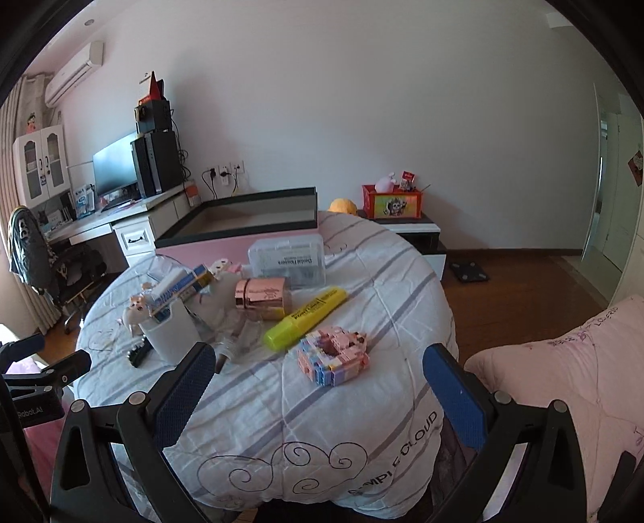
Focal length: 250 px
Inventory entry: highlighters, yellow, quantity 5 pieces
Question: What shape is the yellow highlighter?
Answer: Long and tube-like

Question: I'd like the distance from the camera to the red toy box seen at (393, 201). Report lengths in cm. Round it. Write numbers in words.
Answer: One hundred thirty-two centimetres

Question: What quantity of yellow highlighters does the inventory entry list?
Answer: The entry lists 5 pieces.

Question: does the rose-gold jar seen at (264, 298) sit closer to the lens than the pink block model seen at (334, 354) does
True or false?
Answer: False

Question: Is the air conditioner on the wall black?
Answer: No, it's white.

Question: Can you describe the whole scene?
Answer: A bedroom with a white quilted cover in the foreground, holding a large open box, a highlighter, a shiny jar and several small toys. Behind it are a desk with a monitor and speakers, an office chair and a wall cabinet. Black gripper jaws reach in from the bottom of the view.

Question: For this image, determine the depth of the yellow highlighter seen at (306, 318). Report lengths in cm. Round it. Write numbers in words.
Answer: Twenty-four centimetres

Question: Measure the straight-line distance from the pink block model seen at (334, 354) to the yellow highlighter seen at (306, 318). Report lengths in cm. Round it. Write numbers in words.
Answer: Six centimetres

